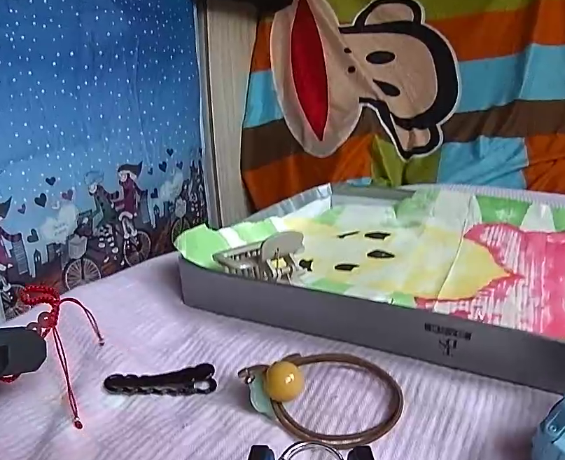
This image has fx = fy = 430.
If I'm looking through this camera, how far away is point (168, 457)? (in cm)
The camera is 15.2 cm from point (168, 457).
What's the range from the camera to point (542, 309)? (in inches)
Estimated at 9.8 in.
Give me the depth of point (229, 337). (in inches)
The camera is 9.4 in from point (229, 337).
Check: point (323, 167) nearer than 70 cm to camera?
No.
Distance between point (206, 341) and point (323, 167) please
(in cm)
~115.1 cm
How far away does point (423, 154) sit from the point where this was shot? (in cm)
It's roughly 131.1 cm from the lens.
